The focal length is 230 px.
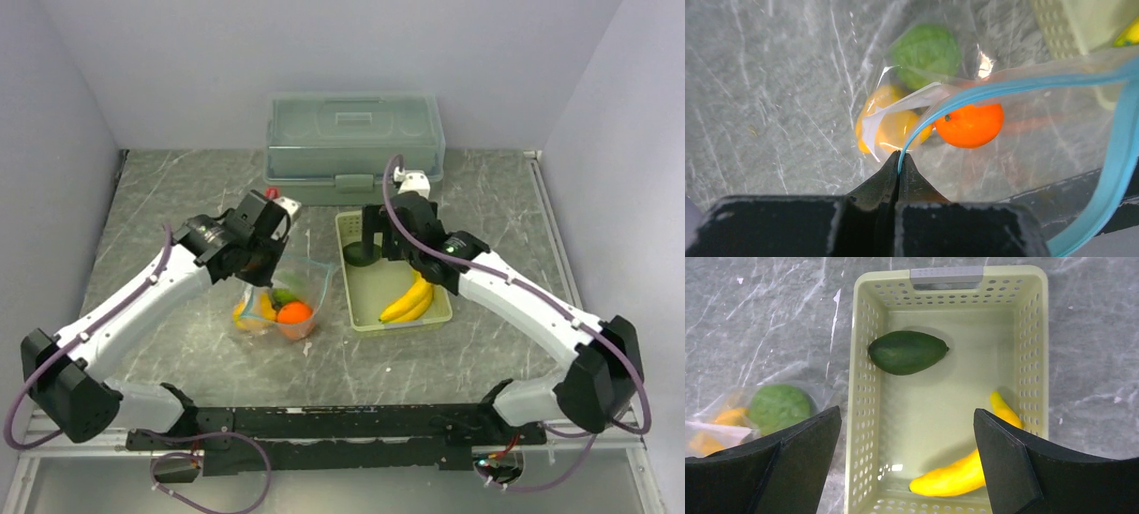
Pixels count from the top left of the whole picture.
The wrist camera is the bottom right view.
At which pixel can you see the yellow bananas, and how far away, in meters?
(963, 471), 0.254 meters

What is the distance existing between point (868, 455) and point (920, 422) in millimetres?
82

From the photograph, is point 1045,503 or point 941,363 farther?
point 941,363

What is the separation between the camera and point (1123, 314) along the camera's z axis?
0.301 metres

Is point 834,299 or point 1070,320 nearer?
point 1070,320

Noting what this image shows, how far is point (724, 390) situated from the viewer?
377 mm

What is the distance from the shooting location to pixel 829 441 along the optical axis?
0.130 metres

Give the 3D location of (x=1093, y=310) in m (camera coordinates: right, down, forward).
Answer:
(0.236, -0.098, 0.307)

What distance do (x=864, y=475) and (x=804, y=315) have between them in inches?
10.22

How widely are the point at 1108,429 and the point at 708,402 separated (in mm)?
599

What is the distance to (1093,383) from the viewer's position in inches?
11.88

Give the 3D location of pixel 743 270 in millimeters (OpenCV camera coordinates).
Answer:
(-290, -190, 385)

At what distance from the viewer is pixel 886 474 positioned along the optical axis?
0.330 metres

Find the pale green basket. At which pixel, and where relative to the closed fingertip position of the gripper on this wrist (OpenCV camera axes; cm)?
[867, 396], offset (-5.7, -0.3, 14.8)

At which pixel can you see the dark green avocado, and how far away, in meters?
(907,352), 0.280 meters

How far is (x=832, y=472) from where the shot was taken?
1.128ft

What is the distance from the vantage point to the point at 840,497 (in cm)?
34.0

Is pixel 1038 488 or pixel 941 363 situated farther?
pixel 941 363

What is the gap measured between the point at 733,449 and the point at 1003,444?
0.336ft

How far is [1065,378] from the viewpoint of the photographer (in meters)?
0.307
